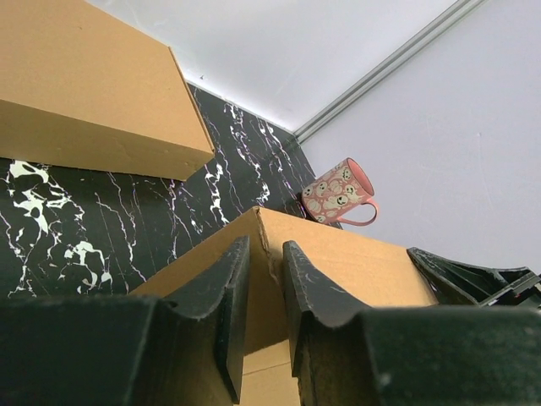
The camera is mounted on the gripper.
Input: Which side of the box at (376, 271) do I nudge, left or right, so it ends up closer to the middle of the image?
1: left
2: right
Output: 2
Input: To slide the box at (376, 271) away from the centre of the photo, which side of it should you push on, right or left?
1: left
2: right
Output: 1
